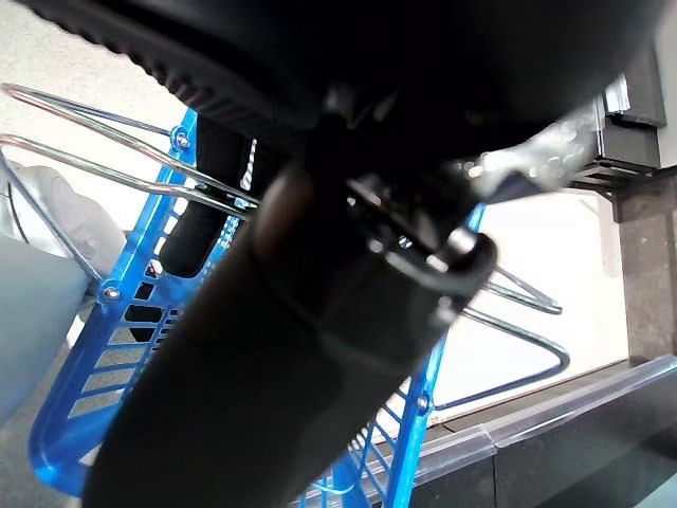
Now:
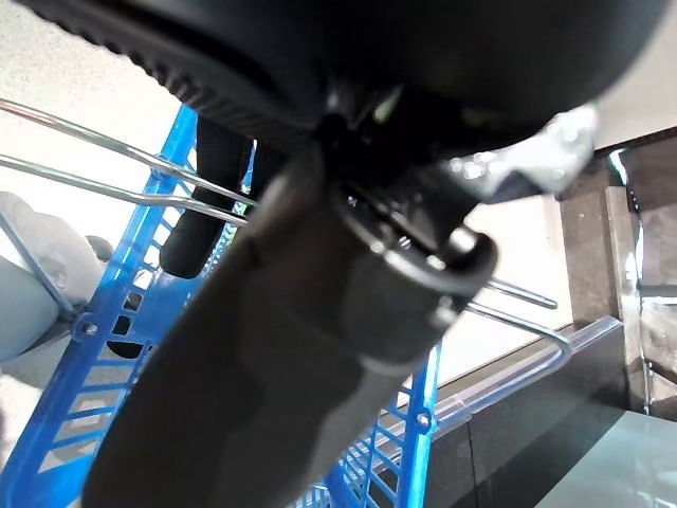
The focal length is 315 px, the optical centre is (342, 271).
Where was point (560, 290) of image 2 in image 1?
[614, 321]
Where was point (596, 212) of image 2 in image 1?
[660, 237]
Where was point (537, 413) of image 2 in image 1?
[577, 456]
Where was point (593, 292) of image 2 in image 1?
[655, 326]
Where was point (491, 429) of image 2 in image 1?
[520, 467]
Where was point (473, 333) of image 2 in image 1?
[508, 360]
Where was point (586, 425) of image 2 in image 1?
[635, 476]
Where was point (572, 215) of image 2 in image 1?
[633, 239]
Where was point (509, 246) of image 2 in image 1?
[556, 268]
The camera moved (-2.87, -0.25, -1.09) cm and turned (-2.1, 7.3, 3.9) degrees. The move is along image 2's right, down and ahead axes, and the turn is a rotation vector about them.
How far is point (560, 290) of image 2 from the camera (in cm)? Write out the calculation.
Same point in image 1: (614, 321)
Lens distortion: small
With the camera's turn undone = (614, 321) rotated by (2.1, -7.3, -3.9) degrees = (552, 290)
Parallax in x = 552 - 560 = -8 px, too small to triangulate
Estimated depth: about 106.9 cm
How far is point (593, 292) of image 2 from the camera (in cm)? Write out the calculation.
Same point in image 1: (655, 326)
Lens distortion: small
With the camera's turn undone = (655, 326) rotated by (2.1, -7.3, -3.9) degrees = (585, 291)
Parallax in x = 585 - 593 = -8 px, too small to triangulate
Estimated depth: about 105.2 cm
